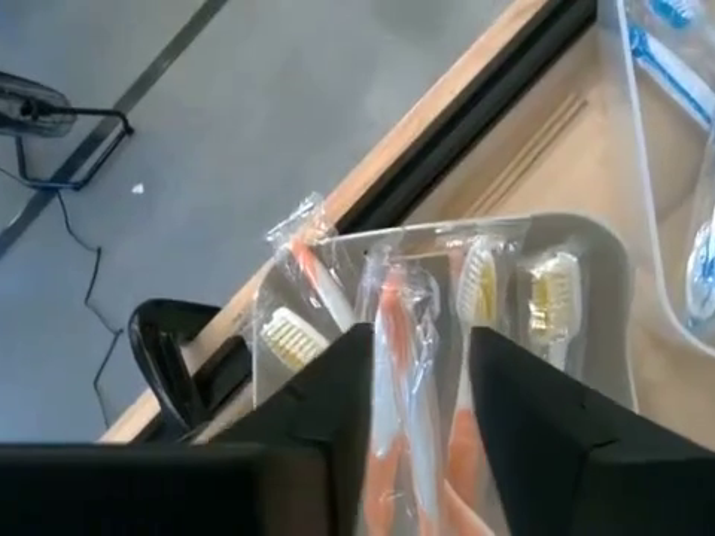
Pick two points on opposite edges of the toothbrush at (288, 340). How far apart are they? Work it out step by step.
Real span ≈ 1.6 cm
Endpoints: (275, 354), (306, 323)
Apparent span = √((306 − 275)² + (354 − 323)²) = 44 px
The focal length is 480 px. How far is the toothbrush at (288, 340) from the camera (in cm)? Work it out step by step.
Distance from the camera = focal length × real span / apparent span = 480 × 1.6 / 44 = 17.5 cm
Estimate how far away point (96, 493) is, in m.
0.035
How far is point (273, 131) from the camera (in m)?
1.343
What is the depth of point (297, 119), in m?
1.325
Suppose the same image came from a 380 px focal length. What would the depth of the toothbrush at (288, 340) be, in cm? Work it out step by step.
Distance from the camera = focal length × real span / apparent span = 380 × 1.6 / 44 = 13.8 cm
